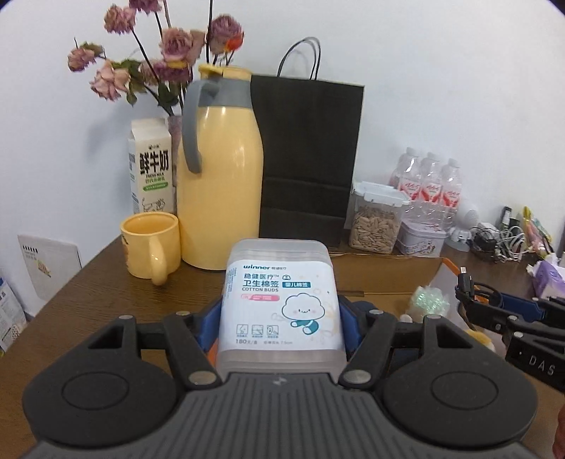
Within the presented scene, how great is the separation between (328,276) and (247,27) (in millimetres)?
603

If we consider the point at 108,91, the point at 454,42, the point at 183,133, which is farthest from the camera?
the point at 454,42

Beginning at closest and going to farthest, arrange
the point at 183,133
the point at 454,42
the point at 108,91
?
1. the point at 183,133
2. the point at 108,91
3. the point at 454,42

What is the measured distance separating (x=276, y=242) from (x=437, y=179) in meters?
0.58

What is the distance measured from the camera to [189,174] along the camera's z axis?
35.0 centimetres

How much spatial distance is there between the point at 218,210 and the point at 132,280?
0.571ft

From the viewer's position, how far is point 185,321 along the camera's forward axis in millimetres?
95

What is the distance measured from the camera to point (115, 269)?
0.37 metres

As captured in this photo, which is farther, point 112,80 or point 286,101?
point 286,101

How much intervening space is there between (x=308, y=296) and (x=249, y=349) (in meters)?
0.04

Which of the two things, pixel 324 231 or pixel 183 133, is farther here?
pixel 324 231

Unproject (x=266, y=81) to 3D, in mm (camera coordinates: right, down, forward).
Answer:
(-27, -290, 435)

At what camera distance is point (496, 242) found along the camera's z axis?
566 mm

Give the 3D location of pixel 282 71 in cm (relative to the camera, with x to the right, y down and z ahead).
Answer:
(0.3, -36.7, 50.6)

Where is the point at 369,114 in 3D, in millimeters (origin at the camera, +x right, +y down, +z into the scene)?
(205, -281, 538)

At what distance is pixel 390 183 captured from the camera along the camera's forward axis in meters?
0.60

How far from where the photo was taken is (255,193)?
404 millimetres

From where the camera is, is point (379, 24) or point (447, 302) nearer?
point (447, 302)

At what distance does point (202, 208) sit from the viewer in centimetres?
36.9

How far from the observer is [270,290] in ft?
0.42

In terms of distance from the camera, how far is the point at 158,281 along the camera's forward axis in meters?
0.33

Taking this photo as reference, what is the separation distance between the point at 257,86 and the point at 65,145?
625 mm

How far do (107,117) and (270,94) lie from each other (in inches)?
18.25
